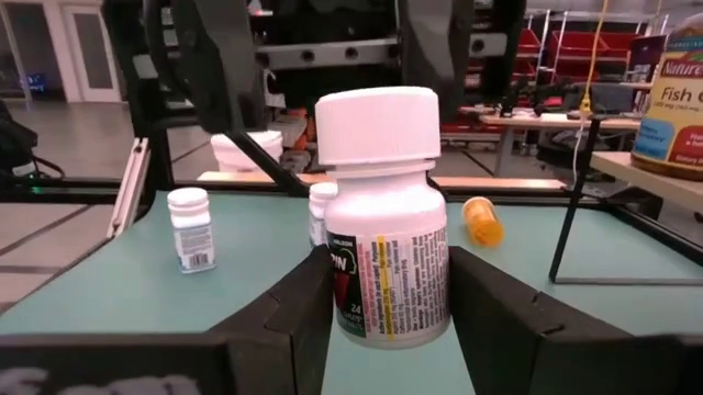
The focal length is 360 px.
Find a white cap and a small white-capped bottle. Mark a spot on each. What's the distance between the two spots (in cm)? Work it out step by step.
White cap: pixel (379, 121), depth ≈ 8.6 cm
Small white-capped bottle: pixel (323, 190), depth ≈ 40.0 cm
Offset across the image ≈ 4.0 cm
Depth offset = 40.0 - 8.6 = 31.4 cm
Straight-line distance = √(offset across the image² + depth offset²) = √(4.0² + 31.4²) = 31.7 cm
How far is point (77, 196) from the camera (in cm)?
55.4
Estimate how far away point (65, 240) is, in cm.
212.0
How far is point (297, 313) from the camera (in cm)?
6.5
